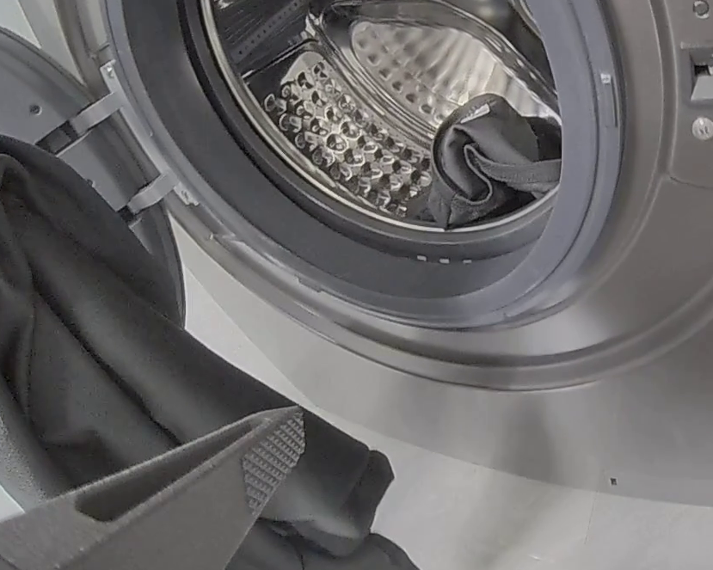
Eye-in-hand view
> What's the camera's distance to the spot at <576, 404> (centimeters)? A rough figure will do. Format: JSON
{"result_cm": 31}
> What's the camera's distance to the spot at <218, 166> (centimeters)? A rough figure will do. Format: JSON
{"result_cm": 36}
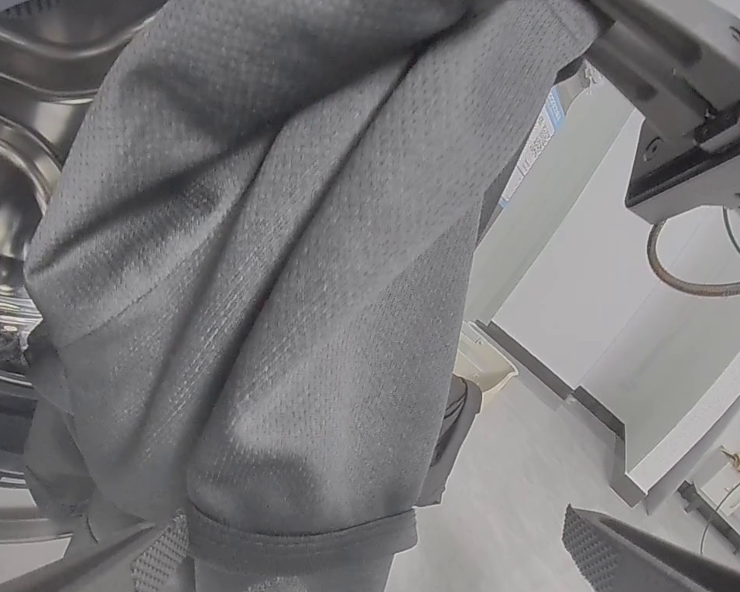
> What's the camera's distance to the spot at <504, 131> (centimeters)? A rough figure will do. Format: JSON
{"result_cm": 9}
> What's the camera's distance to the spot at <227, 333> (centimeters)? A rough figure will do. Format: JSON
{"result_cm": 10}
